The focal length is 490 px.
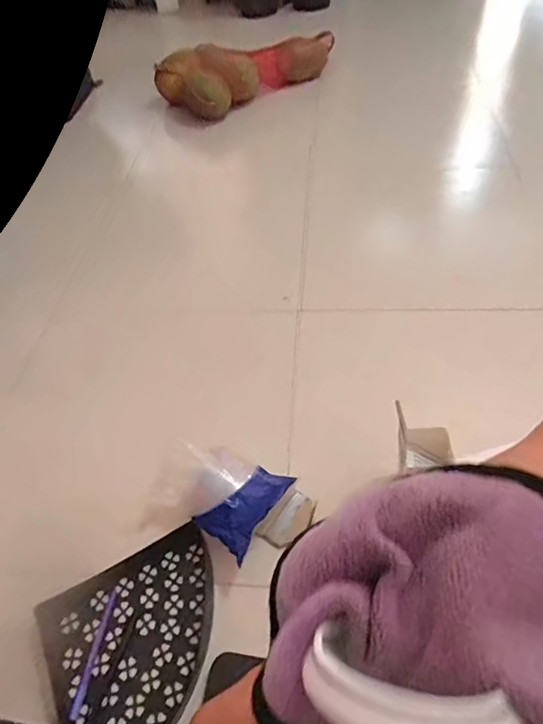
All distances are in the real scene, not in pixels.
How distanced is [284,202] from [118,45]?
78.6 cm

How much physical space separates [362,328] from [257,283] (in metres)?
0.272

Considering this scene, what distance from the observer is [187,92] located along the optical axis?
1445 mm

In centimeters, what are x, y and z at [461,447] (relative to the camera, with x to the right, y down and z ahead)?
(39.5, 17.8, 101.5)

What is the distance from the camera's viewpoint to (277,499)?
0.744 m

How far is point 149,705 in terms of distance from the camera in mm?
652

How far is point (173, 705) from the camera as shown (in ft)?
2.129

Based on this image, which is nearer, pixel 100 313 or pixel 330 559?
pixel 330 559

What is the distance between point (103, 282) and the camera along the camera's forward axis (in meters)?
1.288

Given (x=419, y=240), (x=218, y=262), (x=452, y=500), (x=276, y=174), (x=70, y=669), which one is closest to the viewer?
(x=452, y=500)

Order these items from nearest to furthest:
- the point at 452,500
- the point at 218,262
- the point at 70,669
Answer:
the point at 452,500
the point at 70,669
the point at 218,262

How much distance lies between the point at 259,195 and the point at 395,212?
526 millimetres

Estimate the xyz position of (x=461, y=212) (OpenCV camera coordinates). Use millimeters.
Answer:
(709, -557, 1822)

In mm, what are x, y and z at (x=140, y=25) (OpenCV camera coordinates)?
(-447, -1143, 1659)

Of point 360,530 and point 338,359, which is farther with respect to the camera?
point 338,359

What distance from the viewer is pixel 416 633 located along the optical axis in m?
0.162

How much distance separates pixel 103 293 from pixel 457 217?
1.327 m

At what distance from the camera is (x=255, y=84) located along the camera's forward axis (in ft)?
4.405

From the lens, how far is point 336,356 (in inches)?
43.03

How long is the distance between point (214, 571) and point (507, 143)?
1.407 metres

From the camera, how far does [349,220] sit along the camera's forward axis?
1.880m

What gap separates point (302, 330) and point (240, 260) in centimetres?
25.5

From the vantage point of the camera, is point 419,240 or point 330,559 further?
point 419,240
